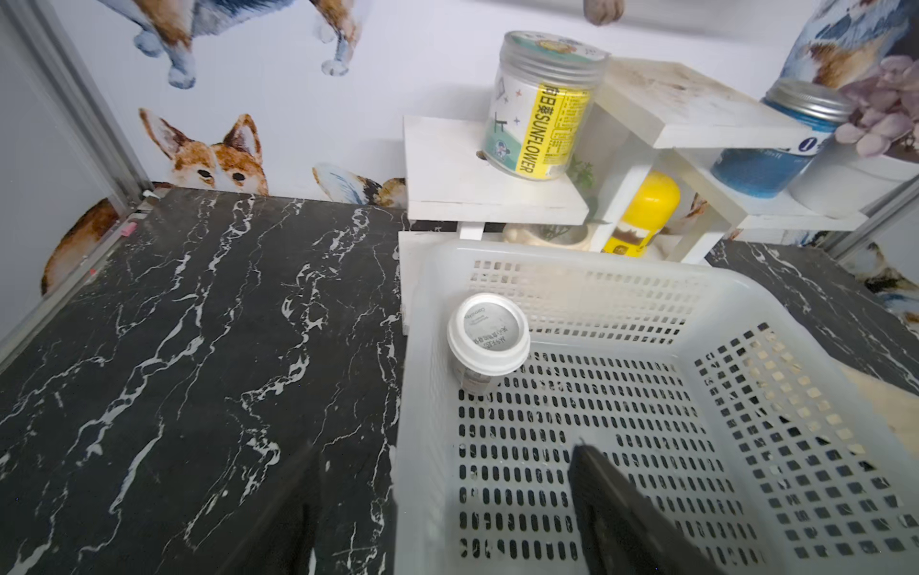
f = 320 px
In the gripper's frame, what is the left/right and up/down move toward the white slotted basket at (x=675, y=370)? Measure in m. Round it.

0.26 m to the right; 0.16 m down

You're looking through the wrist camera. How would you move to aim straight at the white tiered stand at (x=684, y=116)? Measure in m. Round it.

0.17 m to the right; 0.08 m up

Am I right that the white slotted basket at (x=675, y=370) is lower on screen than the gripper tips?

No

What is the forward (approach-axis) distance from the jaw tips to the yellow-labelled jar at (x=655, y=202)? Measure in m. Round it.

Approx. 0.30 m

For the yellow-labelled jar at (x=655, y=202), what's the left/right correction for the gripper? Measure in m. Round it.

0.23 m to the right

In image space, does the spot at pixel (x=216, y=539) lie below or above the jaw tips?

Below

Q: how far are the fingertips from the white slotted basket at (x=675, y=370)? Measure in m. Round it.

Approx. 0.37 m

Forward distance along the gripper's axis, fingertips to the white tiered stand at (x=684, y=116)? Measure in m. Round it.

Approx. 0.19 m

